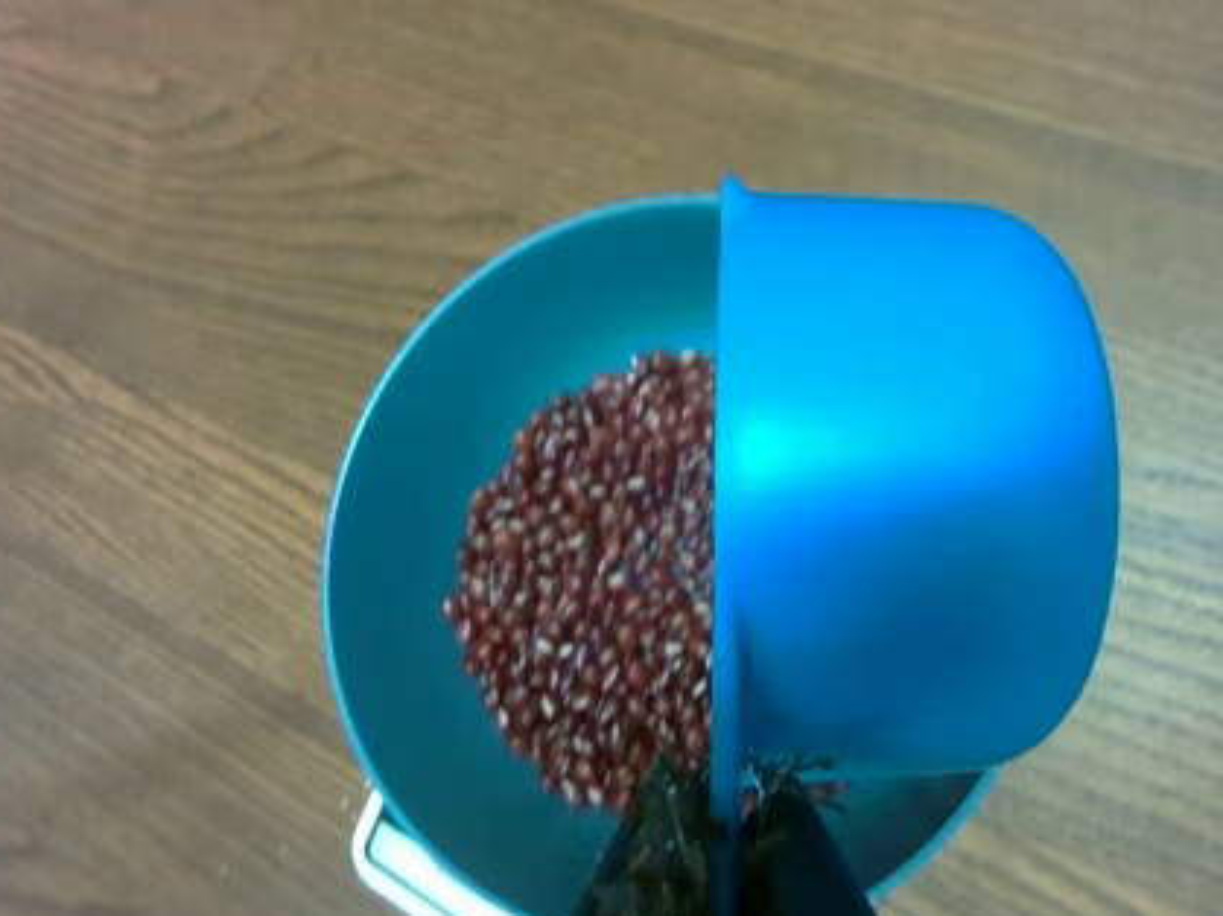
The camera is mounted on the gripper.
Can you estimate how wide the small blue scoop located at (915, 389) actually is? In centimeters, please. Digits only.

4.5

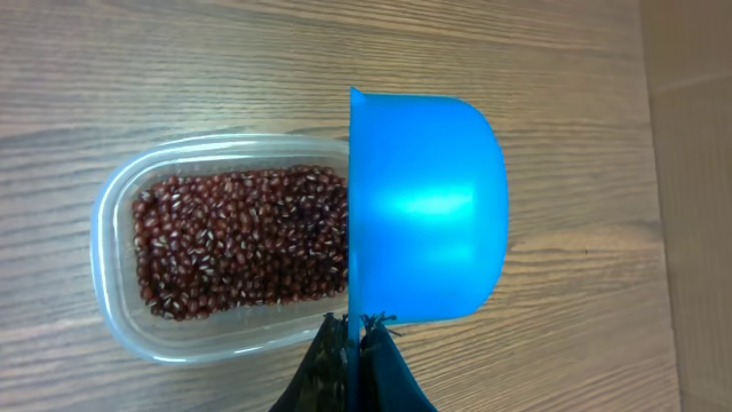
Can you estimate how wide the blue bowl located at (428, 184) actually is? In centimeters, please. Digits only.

4.5

